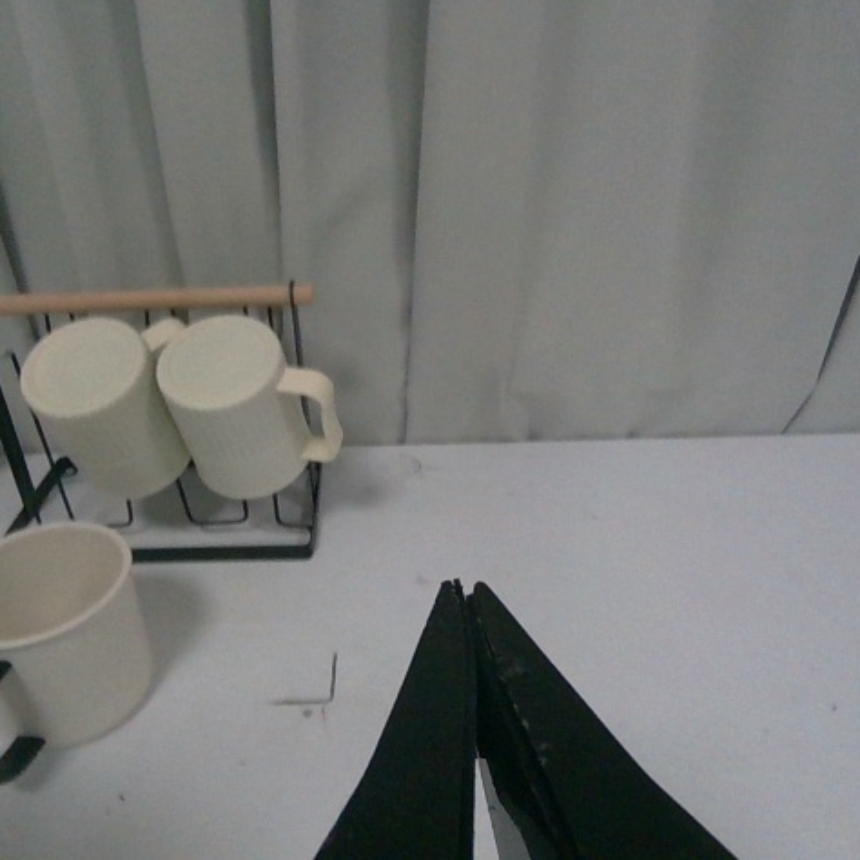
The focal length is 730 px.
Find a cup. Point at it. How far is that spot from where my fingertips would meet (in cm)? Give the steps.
Where the fingertips would meet: at (433, 595), depth ≈ 10.0 cm
Cup: at (42, 610), depth ≈ 41.4 cm
Forward = object depth - fingertip depth = 41.4 - 10.0 = 31.4 cm
Right of the fingertips ≈ -20.0 cm
Down from the fingertips ≈ 8.0 cm
Total distance = √(forward² + right² + down²) = √(31.4² + (-20.0)² + 8.0²) = 38.1 cm
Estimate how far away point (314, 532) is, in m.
0.513
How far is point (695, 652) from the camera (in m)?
0.426
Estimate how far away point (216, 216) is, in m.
0.492
